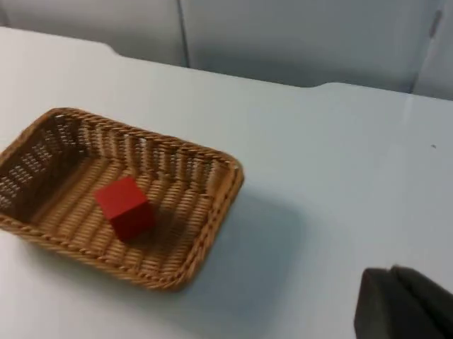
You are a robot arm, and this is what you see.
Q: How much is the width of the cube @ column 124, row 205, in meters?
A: 0.052 m.
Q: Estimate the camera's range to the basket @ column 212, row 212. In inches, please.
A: 19.3 in.
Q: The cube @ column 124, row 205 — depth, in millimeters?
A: 505 mm.
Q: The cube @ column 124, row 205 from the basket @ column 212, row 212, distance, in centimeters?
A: 10.5 cm.
